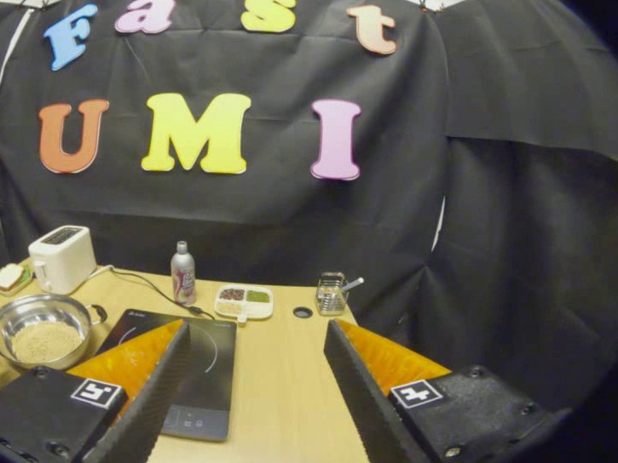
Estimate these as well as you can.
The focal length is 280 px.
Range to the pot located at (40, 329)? About 35.3 cm.
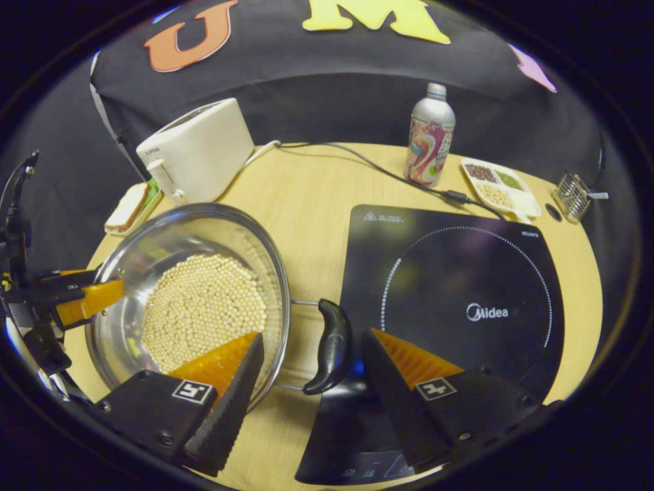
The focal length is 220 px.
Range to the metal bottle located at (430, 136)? About 25.5 cm.
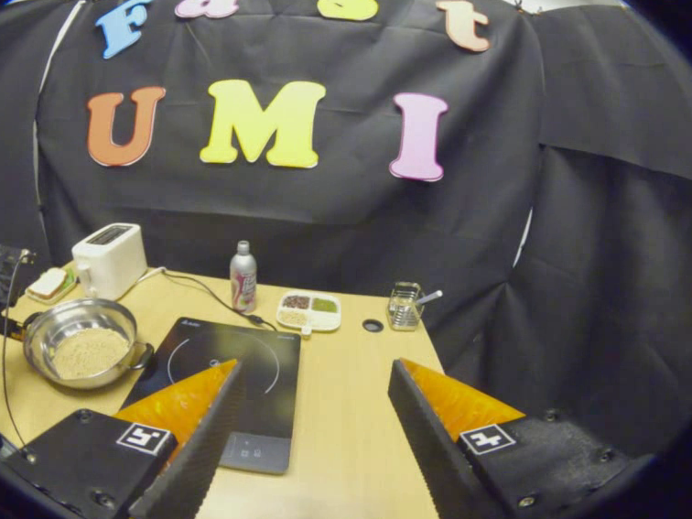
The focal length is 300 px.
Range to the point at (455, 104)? About 71.5 cm.
